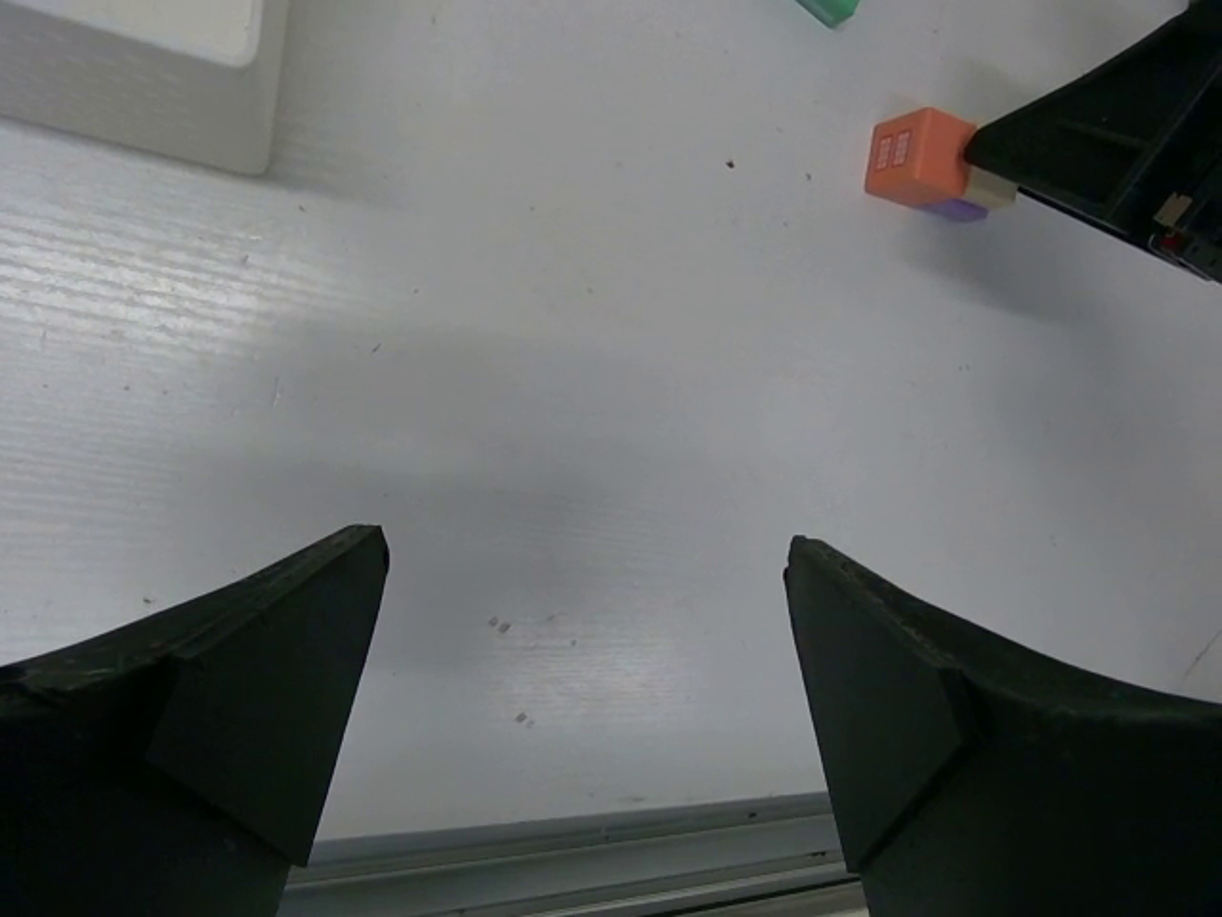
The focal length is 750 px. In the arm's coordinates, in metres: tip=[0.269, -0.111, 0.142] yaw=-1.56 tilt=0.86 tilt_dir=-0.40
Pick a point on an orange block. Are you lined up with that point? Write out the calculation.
Orange block: at (919, 167)
Going straight down, the gripper lands at: (440, 473)
Error right in the image ~ 0.187 m
Error up in the image ~ 0.121 m
Image right, in the arm's axes = (cos(yaw), sin(yaw)) = (cos(-1.56), sin(-1.56)) = (0.011, -1.000)
Image up, in the arm's axes = (-sin(yaw), cos(yaw)) = (1.000, 0.011)
Move = error right * image right + error up * image up = 0.187 * (0.011, -1.000) + 0.121 * (1.000, 0.011) = (0.123, -0.186) m
Goal = tip + move = (0.269, -0.111) + (0.123, -0.186) = (0.392, -0.297) m
Length of the move = sqrt(0.123**2 + (-0.186)**2) = 0.223 m
Lined up (within 0.02 m)? 0.223 >= 0.02, so no
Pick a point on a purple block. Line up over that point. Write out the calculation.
Purple block: at (961, 211)
Going straight down, the gripper lands at: (440, 473)
Error right in the image ~ 0.232 m
Error up in the image ~ 0.111 m
Image right, in the arm's axes = (cos(yaw), sin(yaw)) = (cos(-1.56), sin(-1.56)) = (0.011, -1.000)
Image up, in the arm's axes = (-sin(yaw), cos(yaw)) = (1.000, 0.011)
Move = error right * image right + error up * image up = 0.232 * (0.011, -1.000) + 0.111 * (1.000, 0.011) = (0.114, -0.231) m
Goal = tip + move = (0.269, -0.111) + (0.114, -0.231) = (0.383, -0.342) m
Length of the move = sqrt(0.114**2 + (-0.231)**2) = 0.258 m
Lined up before moving (within 0.02 m)? 0.258 >= 0.02, so no
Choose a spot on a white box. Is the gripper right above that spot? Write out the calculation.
White box: at (176, 77)
Going straight down, the gripper lands at: (440, 473)
Error right in the image ~ -0.070 m
Error up in the image ~ 0.095 m
Image right, in the arm's axes = (cos(yaw), sin(yaw)) = (cos(-1.56), sin(-1.56)) = (0.011, -1.000)
Image up, in the arm's axes = (-sin(yaw), cos(yaw)) = (1.000, 0.011)
Move = error right * image right + error up * image up = -0.070 * (0.011, -1.000) + 0.095 * (1.000, 0.011) = (0.094, 0.071) m
Goal = tip + move = (0.269, -0.111) + (0.094, 0.071) = (0.363, -0.040) m
Length of the move = sqrt(0.094**2 + 0.071**2) = 0.118 m
Lined up (within 0.02 m)? 0.118 >= 0.02, so no
